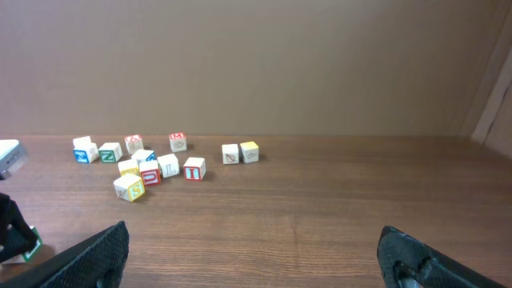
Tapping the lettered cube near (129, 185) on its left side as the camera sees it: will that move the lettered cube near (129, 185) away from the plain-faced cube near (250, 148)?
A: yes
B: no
B

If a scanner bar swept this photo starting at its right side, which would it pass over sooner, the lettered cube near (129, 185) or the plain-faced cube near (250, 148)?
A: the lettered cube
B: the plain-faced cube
B

